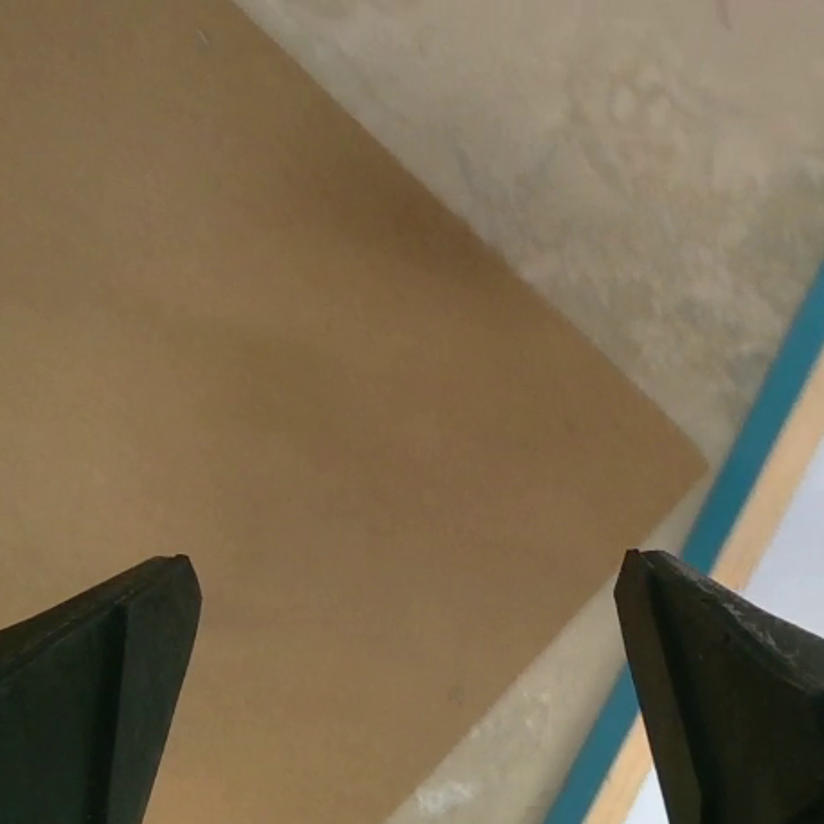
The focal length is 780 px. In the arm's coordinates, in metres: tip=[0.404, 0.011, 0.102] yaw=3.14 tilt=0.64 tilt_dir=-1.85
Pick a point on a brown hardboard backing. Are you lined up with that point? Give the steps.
Brown hardboard backing: pixel (98, 328)
Spot straight below the gripper: (364, 462)
Error right in the image ≈ -0.071 m
Error up in the image ≈ 0.041 m
Image right, in the arm's axes = (cos(yaw), sin(yaw)) = (cos(3.14), sin(3.14)) = (-1.000, 0.002)
Image up, in the arm's axes = (-sin(yaw), cos(yaw)) = (-0.002, -1.000)
Move = error right * image right + error up * image up = -0.071 * (-1.000, 0.002) + 0.041 * (-0.002, -1.000) = (0.071, -0.041) m
Target = tip + move = (0.404, 0.011) + (0.071, -0.041) = (0.475, -0.030) m
Length of the move = sqrt(0.071^2 + (-0.041)^2) = 0.082 m
Lined up (within 0.02 m)? 0.082 >= 0.02, so no
